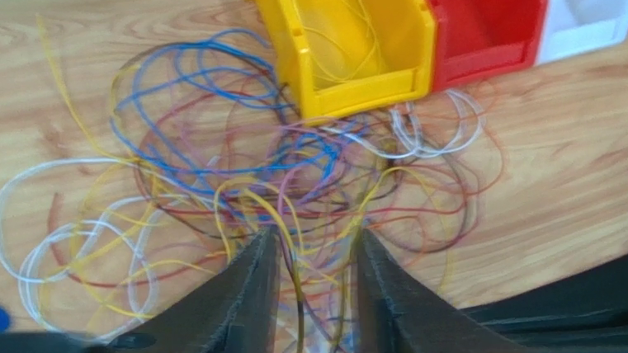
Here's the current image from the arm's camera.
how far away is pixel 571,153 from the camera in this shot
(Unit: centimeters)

I'd estimate 52.8 cm.

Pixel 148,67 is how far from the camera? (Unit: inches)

17.7 in, roughly.

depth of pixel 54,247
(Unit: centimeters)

It's 39.3 cm away.

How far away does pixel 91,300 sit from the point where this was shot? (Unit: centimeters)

It's roughly 38.8 cm from the lens.

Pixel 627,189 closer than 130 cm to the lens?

yes

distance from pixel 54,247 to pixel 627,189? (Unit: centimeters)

It comes to 52.6 cm.

